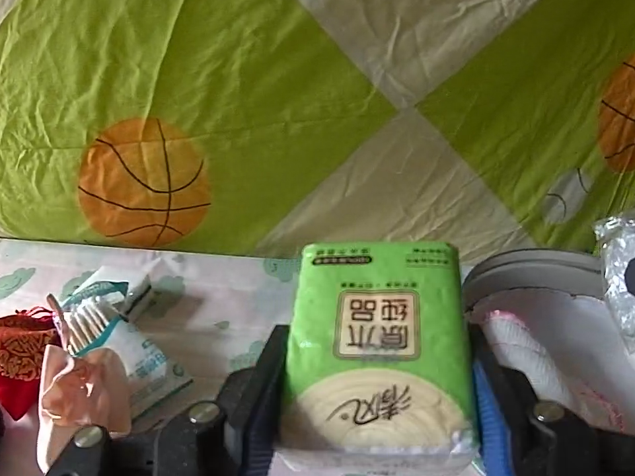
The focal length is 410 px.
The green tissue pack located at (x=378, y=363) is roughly 4.7 centimetres across.
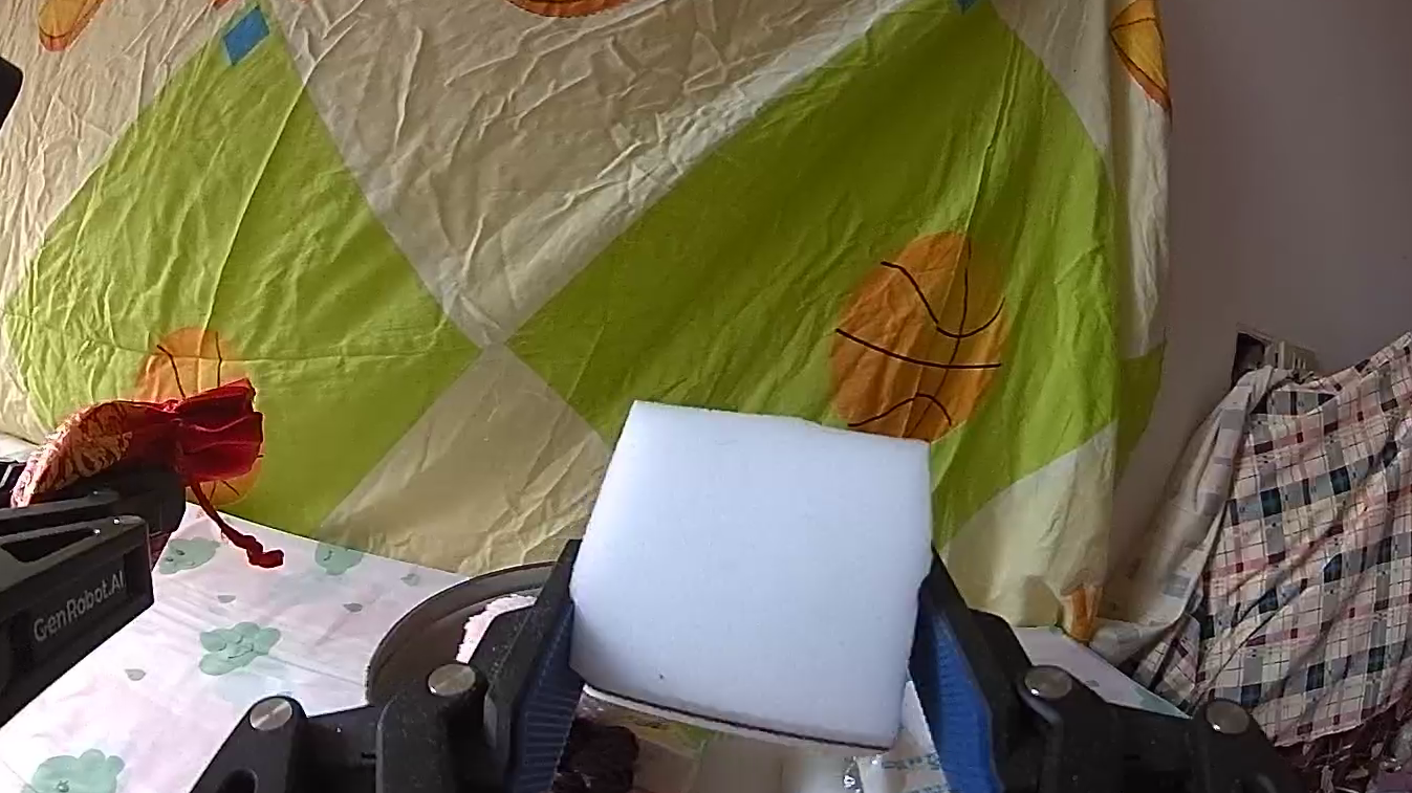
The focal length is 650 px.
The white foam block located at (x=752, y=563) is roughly 5.5 centimetres across.
